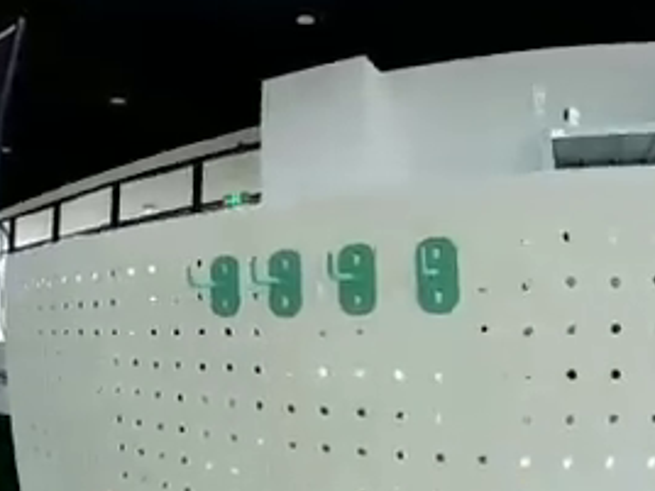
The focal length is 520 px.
I want to know how far the spot at x=340, y=162 is from the camera. I need it in centimetres. Use a full sentence.
=> In camera coordinates, the spot at x=340, y=162 has a depth of 298.5 centimetres.
Estimate the extra distance from the camera to the spot at x=164, y=423 compared with the spot at x=426, y=384. I need it in centimetres. Use a full sentence.
=> The depth of the spot at x=164, y=423 minus the depth of the spot at x=426, y=384 comes out to 9.0 centimetres.
quick check: the spot at x=223, y=418 or the spot at x=460, y=164 closer to cam? Use a full sentence.
=> The spot at x=223, y=418 and the spot at x=460, y=164 differ in depth, and the closer of them is the spot at x=223, y=418.
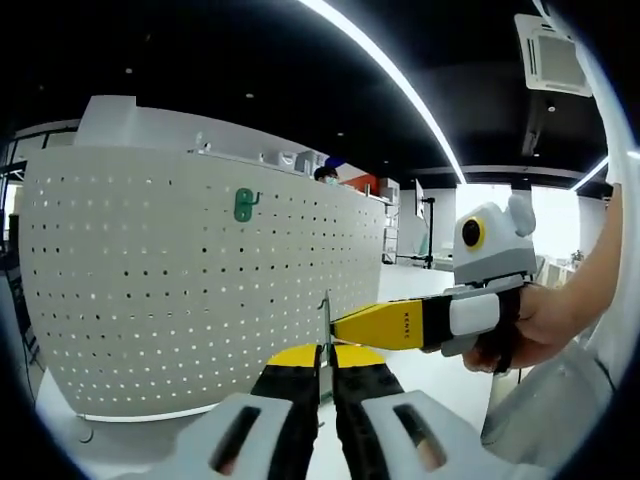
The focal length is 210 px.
I want to know how far the spot at x=489, y=181 is from the camera. I need it in centimetres. Use a full sentence.
=> In camera coordinates, the spot at x=489, y=181 has a depth of 400.5 centimetres.
quick check: the spot at x=462, y=156 or the spot at x=194, y=157 closer to cam? Use a full sentence.
=> The spot at x=462, y=156 and the spot at x=194, y=157 differ in depth, and the closer of them is the spot at x=194, y=157.
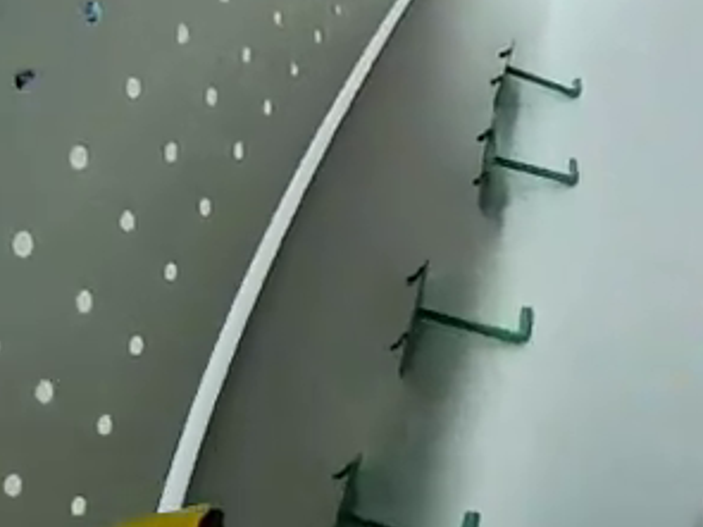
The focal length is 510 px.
I want to know how far the spot at x=432, y=215 is from the camera. I need it in centimetres. Use a full sentence.
=> In camera coordinates, the spot at x=432, y=215 has a depth of 20.5 centimetres.
quick check: the spot at x=79, y=206 or the spot at x=132, y=284 closer to cam? Use a full sentence.
=> The spot at x=79, y=206 and the spot at x=132, y=284 differ in depth, and the closer of them is the spot at x=79, y=206.
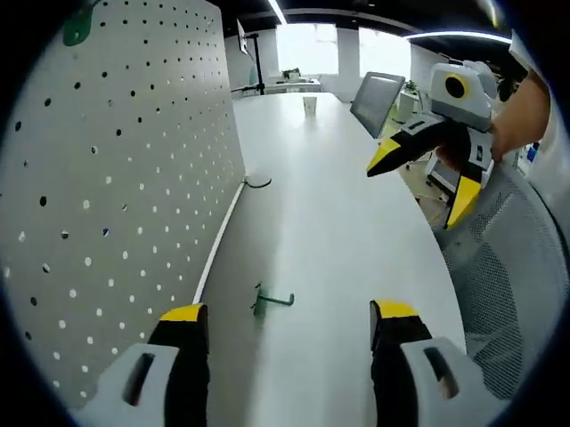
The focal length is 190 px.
I want to know how far the spot at x=305, y=286 is from the camera. I need it in centimetres. Use a full sentence.
=> In camera coordinates, the spot at x=305, y=286 has a depth of 21.8 centimetres.
quick check: the spot at x=167, y=237 or the spot at x=432, y=161 closer to cam? Use a full sentence.
=> The spot at x=167, y=237 and the spot at x=432, y=161 differ in depth, and the closer of them is the spot at x=167, y=237.
